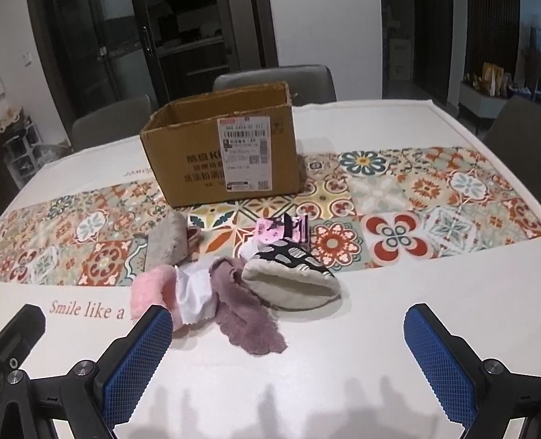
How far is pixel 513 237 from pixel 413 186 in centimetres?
19.3

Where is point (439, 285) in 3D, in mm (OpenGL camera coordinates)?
(202, -79, -292)

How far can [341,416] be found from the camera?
212 millimetres

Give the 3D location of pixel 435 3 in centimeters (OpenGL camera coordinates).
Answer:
(167.7, 228.6, -196.5)

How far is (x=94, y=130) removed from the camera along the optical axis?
836mm

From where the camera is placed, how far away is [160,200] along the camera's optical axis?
511 mm

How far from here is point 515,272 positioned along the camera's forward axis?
0.902 feet

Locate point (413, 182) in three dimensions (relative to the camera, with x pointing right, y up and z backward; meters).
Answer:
(0.242, 0.063, -0.440)

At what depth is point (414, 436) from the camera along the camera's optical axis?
0.590 feet

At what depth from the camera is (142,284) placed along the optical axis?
29.5 centimetres

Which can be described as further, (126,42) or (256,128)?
(126,42)

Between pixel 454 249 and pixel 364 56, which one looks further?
pixel 364 56

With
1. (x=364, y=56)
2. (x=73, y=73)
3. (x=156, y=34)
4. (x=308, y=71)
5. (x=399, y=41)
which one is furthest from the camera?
(x=156, y=34)

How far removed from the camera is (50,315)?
1.113 feet

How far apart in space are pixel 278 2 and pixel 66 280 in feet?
4.86

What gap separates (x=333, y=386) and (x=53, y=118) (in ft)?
7.38

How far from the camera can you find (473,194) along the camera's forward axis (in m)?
0.40

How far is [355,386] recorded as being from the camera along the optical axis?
0.763 ft

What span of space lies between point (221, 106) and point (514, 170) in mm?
640

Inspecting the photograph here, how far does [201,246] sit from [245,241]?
0.07m

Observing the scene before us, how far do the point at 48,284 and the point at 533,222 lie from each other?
2.779 ft

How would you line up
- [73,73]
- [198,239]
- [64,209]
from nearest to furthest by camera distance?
[198,239] → [64,209] → [73,73]

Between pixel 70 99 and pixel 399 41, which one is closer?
pixel 70 99
